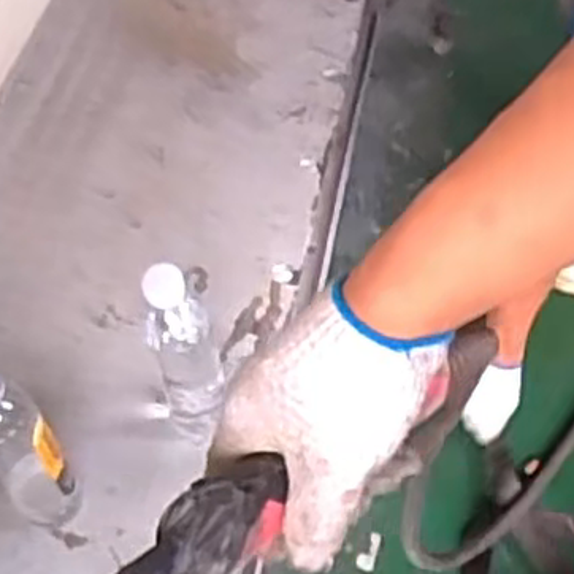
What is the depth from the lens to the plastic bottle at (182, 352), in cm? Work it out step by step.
Edges: (168, 262), (200, 442)
Actual size parallel to the image plane: about 15.2 cm
Apparent size = sqrt((200 - 168)^2 + (442 - 262)^2) = 183 px
Focal length: about 1060 px
Depth = focal length * actual size / apparent size = 1060 * 15.2 / 183 = 88.0 cm
